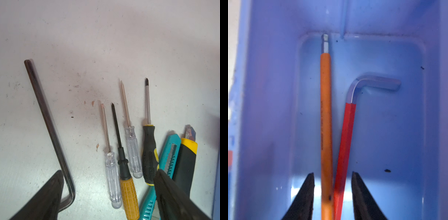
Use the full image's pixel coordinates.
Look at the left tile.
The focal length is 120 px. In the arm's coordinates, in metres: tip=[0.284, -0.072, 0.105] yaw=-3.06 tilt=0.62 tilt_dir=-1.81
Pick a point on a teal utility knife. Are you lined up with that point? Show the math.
Teal utility knife: at (169, 152)
Spot straight below the gripper: (93, 151)
Offset right in the image ≈ 0.124 m
Offset up in the image ≈ -0.005 m
Image right, in the arm's axes = (cos(yaw), sin(yaw)) = (cos(-3.06), sin(-3.06)) = (-0.997, -0.082)
Image up, in the arm's axes = (-sin(yaw), cos(yaw)) = (0.082, -0.997)
Move = offset right · image right + offset up · image up = 0.124 · (-0.997, -0.082) + (-0.005) · (0.082, -0.997) = (-0.124, -0.005) m
Goal = tip + move = (0.284, -0.072) + (-0.124, -0.005) = (0.160, -0.077) m
Distance to move = √((-0.124)² + (-0.005)²) = 0.124 m
Lined up (within 0.02 m)? 0.124 ≥ 0.02, so no
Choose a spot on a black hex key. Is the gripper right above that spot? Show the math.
Black hex key: at (45, 114)
Spot straight below the gripper: (93, 151)
Offset right in the image ≈ -0.070 m
Offset up in the image ≈ 0.052 m
Image right, in the arm's axes = (cos(yaw), sin(yaw)) = (cos(-3.06), sin(-3.06)) = (-0.997, -0.082)
Image up, in the arm's axes = (-sin(yaw), cos(yaw)) = (0.082, -0.997)
Move = offset right · image right + offset up · image up = -0.070 · (-0.997, -0.082) + 0.052 · (0.082, -0.997) = (0.074, -0.046) m
Goal = tip + move = (0.284, -0.072) + (0.074, -0.046) = (0.358, -0.118) m
Distance to move = √(0.074² + (-0.046)²) = 0.087 m
Lined up (within 0.02 m)? 0.087 ≥ 0.02, so no
